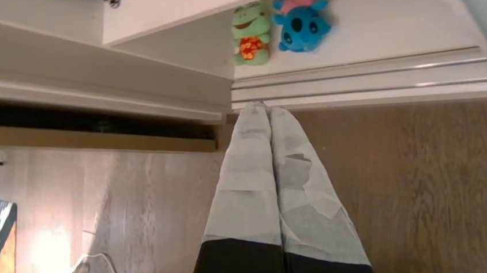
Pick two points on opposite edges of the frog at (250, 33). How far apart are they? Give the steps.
Physical size ≈ 10.6 cm
Opposite edges: (232, 33), (269, 33)
Size in the image = 269 - 232 = 37 px
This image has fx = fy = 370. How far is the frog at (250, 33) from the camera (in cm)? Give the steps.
Distance = focal length * physical size / size in the image = 370 * 10.6 / 37 = 106.0 cm
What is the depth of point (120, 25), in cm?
75.7
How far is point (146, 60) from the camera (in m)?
0.943
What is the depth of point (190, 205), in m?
1.373
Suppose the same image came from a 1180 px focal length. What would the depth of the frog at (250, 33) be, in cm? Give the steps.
Distance = focal length * physical size / size in the image = 1180 * 10.6 / 37 = 338.1 cm
